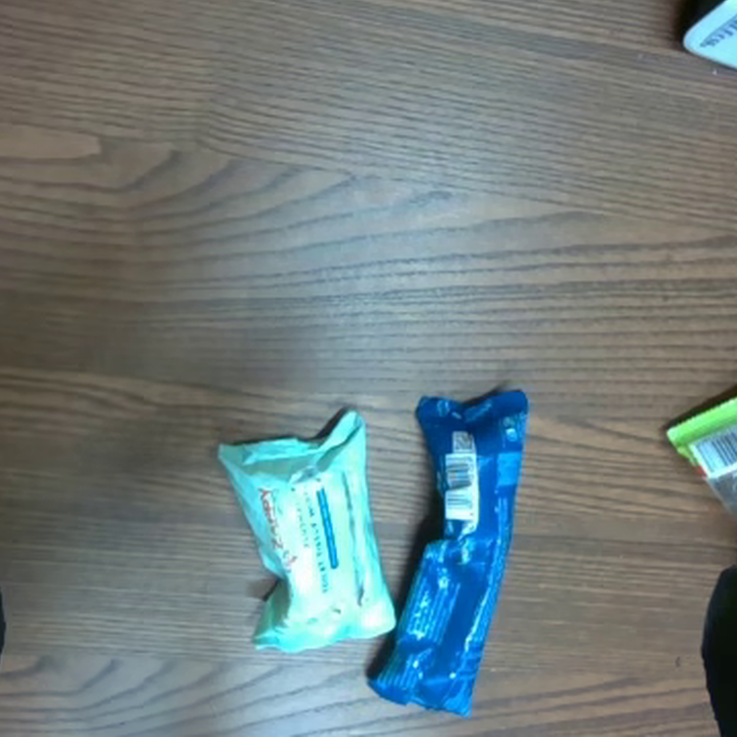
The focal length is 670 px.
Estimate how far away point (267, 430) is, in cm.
37.1
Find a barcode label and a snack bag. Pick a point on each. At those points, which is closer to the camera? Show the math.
Barcode label: pixel (735, 446), depth ≈ 39.1 cm
Snack bag: pixel (296, 477), depth ≈ 34.1 cm
Compare the depths: 34.1 < 39.1
Closer to the camera: snack bag
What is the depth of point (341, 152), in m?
0.357
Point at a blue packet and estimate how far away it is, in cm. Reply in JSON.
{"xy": [471, 430], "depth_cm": 36.5}
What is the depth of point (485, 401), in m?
0.378
